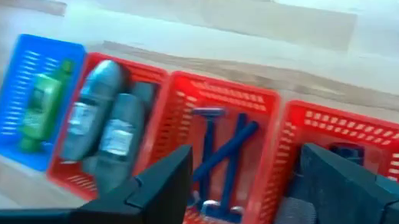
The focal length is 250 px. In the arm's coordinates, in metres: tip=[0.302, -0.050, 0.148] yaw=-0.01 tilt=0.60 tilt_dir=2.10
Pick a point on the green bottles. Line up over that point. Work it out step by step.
Green bottles: pixel (41, 100)
Spot straight below the gripper: (287, 155)
Offset right in the image ≈ -0.291 m
Offset up in the image ≈ 0.064 m
Image right, in the arm's axes = (cos(yaw), sin(yaw)) = (cos(-0.01), sin(-0.01)) = (1.000, -0.010)
Image up, in the arm's axes = (-sin(yaw), cos(yaw)) = (0.010, 1.000)
Move = offset right × image right + offset up × image up = -0.291 × (1.000, -0.010) + 0.064 × (0.010, 1.000) = (-0.290, 0.067) m
New position = tip + move = (0.302, -0.050) + (-0.290, 0.067) = (0.012, 0.017) m
Length of the move = √((-0.290)² + 0.067²) = 0.298 m
Lined up already (within 0.02 m)? 0.298 ≥ 0.02, so no
